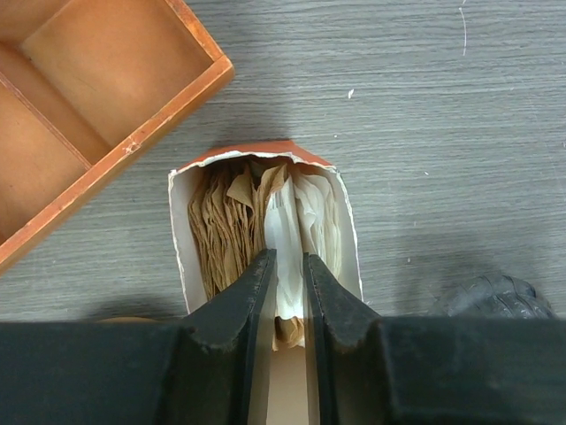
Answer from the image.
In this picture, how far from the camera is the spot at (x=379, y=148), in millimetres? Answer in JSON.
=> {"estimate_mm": 254}
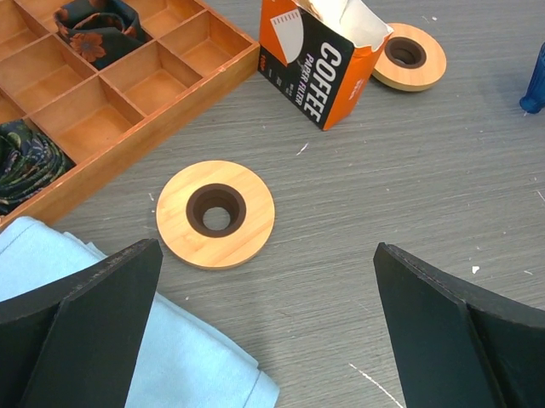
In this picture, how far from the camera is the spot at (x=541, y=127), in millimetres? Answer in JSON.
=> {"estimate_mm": 520}
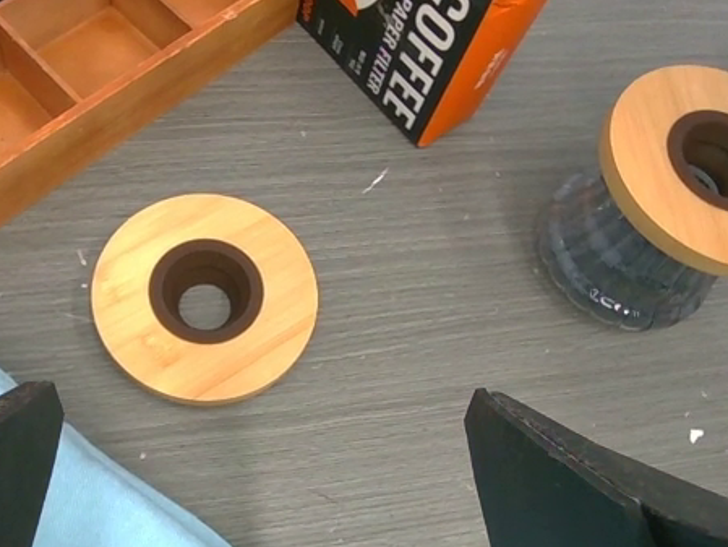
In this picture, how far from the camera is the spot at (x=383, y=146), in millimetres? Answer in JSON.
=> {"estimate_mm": 466}
